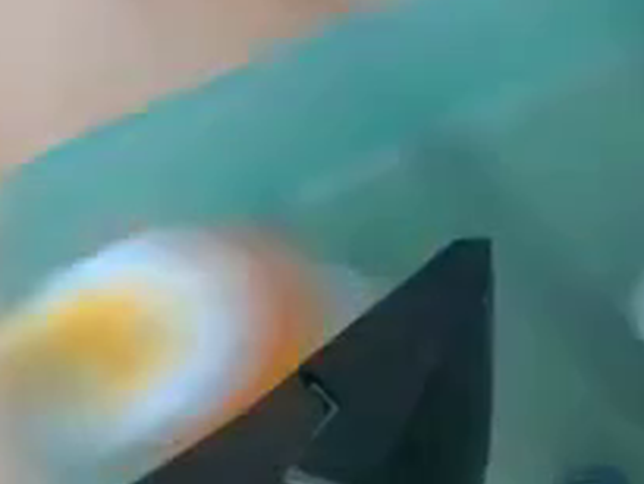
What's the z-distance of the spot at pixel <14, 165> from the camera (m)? ~0.275 m
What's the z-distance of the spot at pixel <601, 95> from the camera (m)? ~0.222 m
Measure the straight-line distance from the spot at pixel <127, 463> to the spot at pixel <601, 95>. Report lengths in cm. ~12.7 cm
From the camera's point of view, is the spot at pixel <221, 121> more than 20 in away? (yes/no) No
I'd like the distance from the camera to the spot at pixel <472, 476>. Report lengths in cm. ~9.0 cm
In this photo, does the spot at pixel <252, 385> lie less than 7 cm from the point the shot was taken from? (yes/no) No
